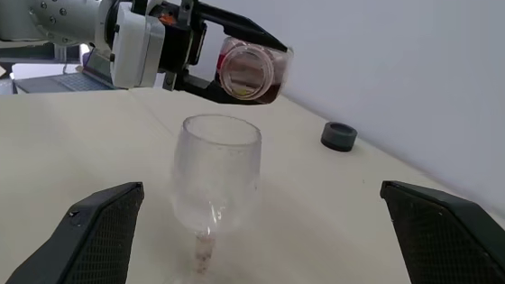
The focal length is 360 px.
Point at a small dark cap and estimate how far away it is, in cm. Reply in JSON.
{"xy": [338, 136], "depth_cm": 67.0}
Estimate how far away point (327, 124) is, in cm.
69.9
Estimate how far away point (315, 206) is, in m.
0.50
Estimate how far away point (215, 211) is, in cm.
26.8
